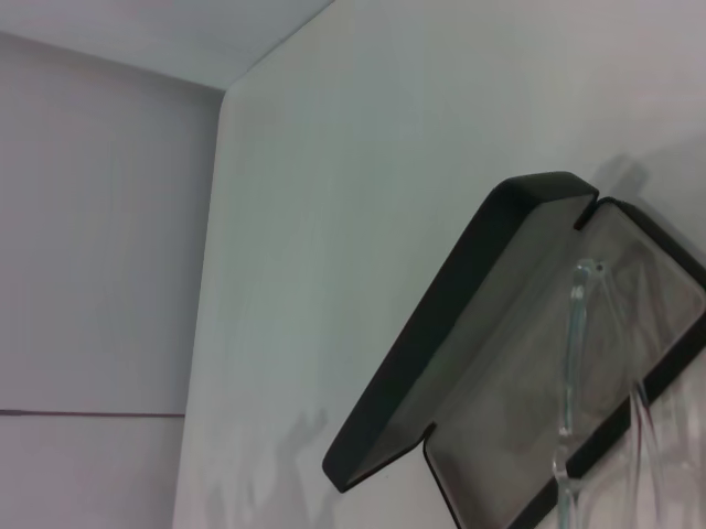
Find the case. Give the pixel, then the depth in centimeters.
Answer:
(441, 332), 25.1 centimeters

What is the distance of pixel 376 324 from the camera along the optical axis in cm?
42.3

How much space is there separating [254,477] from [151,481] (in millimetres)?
244

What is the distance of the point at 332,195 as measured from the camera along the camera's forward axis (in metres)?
0.50

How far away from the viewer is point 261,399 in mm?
554

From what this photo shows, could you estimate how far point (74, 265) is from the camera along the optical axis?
0.68 meters

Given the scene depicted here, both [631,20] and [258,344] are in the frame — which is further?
[258,344]

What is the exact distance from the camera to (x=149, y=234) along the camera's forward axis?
28.02 inches

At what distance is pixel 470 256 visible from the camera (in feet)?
0.77

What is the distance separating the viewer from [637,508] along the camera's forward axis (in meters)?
0.25

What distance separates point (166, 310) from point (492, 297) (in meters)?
0.54

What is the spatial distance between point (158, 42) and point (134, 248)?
0.21 metres

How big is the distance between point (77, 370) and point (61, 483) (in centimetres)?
11.6

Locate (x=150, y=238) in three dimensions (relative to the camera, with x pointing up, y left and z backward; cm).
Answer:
(3.0, 22.3, -71.3)

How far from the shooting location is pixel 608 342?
0.888 feet

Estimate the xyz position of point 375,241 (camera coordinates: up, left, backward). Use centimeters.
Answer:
(1.6, -1.0, -43.8)

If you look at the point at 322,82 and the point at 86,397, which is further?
the point at 86,397

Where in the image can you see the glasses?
(574, 365)

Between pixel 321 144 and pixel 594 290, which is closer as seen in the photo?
pixel 594 290
